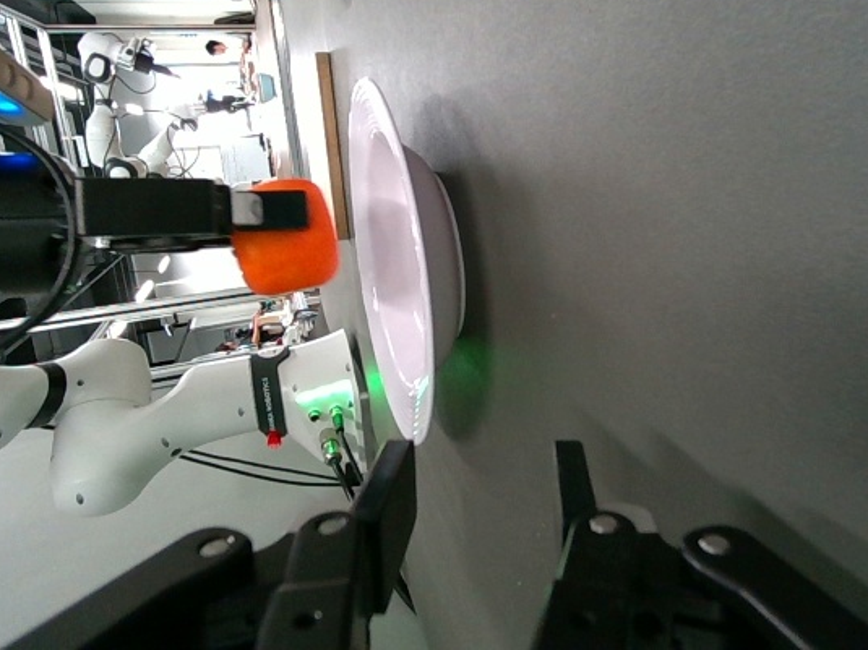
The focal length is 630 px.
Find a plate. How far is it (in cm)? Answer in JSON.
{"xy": [403, 277], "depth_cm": 43.9}
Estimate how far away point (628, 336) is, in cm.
19.2
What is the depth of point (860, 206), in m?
0.112
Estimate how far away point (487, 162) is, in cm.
28.6
